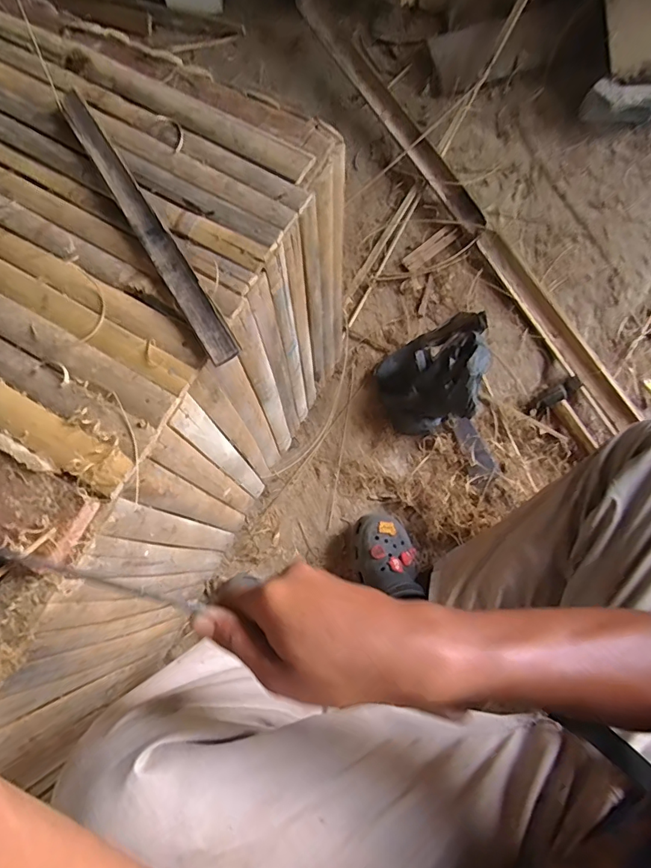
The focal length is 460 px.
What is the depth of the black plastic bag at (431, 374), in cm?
74.5
